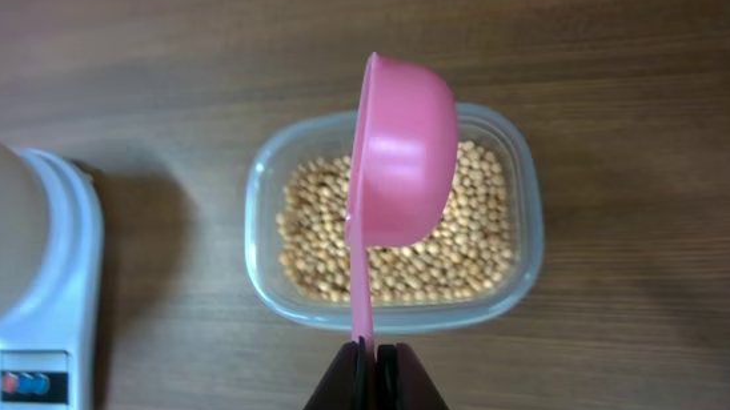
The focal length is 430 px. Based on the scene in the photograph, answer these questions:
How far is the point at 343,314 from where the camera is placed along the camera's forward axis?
23.2 cm

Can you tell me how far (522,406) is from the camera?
10.24 inches

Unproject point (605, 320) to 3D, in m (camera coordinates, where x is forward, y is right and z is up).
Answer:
(0.258, 0.147, -0.071)

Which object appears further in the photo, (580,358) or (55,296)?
(55,296)

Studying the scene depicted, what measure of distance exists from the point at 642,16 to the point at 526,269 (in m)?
0.21

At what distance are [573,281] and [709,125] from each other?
0.13 metres

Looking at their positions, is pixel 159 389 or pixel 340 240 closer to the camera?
pixel 340 240

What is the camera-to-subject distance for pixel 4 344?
0.33 meters

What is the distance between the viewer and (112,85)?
388mm

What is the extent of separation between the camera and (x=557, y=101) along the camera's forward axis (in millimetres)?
290

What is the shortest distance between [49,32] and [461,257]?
44.2 centimetres

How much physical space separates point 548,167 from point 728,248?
4.46 inches

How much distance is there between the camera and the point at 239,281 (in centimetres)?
32.2

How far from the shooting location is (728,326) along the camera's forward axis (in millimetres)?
242

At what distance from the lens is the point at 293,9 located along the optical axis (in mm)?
357

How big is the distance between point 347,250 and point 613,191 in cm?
17.4

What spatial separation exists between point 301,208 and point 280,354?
11.1cm

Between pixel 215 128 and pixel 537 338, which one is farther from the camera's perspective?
pixel 215 128

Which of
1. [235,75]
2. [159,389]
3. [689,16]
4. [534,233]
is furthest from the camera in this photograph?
[235,75]

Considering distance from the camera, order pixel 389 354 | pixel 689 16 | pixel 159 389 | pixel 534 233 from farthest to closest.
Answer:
pixel 159 389
pixel 689 16
pixel 534 233
pixel 389 354

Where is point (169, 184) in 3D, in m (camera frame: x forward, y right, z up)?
(0.353, -0.157, 0.017)

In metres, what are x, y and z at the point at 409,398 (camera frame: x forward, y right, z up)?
(0.067, 0.007, -0.030)

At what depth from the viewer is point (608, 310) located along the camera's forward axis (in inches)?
10.18
